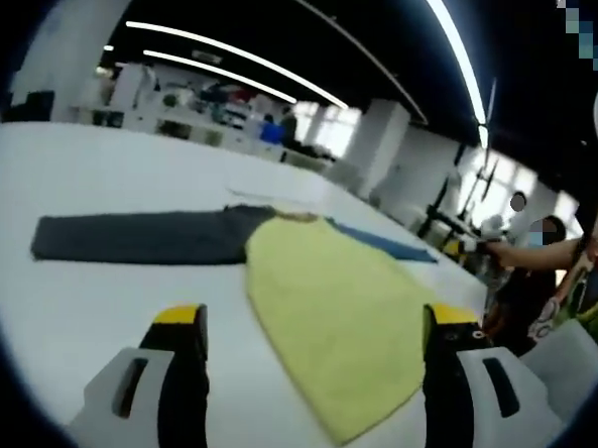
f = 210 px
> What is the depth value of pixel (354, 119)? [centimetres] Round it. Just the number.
502
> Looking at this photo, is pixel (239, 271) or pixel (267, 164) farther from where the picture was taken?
pixel (267, 164)
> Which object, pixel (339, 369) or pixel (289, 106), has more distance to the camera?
pixel (289, 106)
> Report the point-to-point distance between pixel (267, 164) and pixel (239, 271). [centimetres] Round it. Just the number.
84
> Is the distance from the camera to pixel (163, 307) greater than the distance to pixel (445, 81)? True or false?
False.
